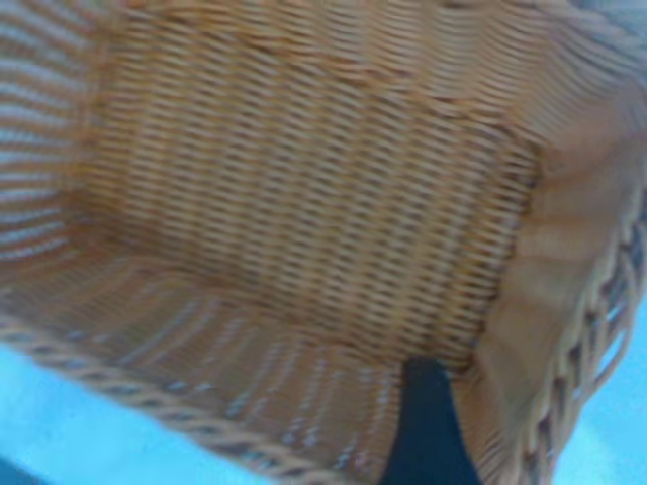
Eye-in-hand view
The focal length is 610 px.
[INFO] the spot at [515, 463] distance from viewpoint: 8.3 inches
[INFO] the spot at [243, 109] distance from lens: 12.8 inches
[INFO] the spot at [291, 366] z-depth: 11.5 inches
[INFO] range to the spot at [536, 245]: 10.6 inches
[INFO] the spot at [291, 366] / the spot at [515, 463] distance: 4.5 inches
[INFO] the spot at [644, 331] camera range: 11.5 inches
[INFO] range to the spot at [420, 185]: 12.0 inches
